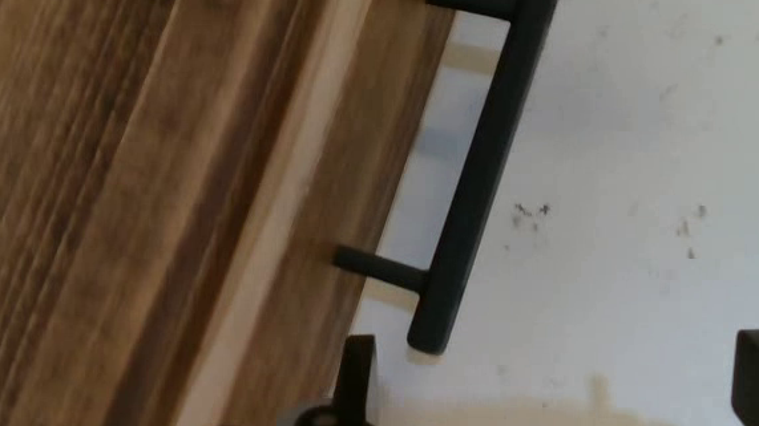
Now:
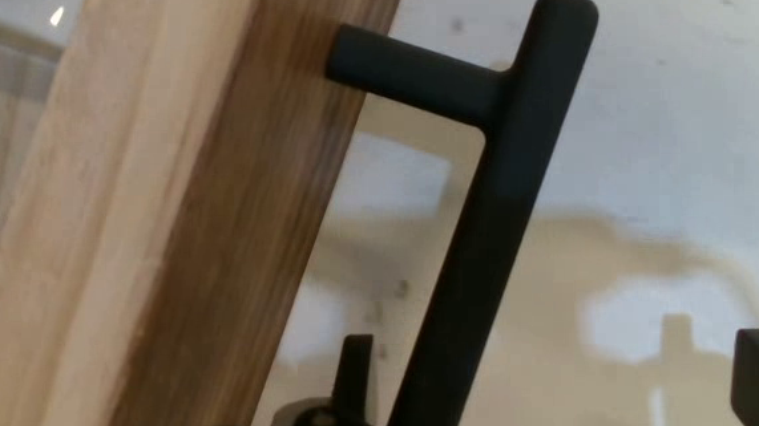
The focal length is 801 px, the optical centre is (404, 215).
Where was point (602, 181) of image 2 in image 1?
out of view
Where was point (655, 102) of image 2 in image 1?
out of view
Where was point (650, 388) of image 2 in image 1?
out of view
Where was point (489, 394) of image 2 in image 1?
out of view
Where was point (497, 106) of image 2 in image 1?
moved
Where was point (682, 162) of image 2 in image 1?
out of view
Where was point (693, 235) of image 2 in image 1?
out of view
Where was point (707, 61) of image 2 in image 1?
out of view
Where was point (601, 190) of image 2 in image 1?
out of view
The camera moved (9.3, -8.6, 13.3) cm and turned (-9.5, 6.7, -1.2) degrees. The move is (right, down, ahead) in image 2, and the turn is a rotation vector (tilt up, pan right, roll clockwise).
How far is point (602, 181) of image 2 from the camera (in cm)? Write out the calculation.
Match in image 1: out of view, so can't triangulate
Depth ≈ 24.3 cm
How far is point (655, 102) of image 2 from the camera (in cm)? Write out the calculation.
Match in image 1: out of view, so can't triangulate
Depth ≈ 24.3 cm
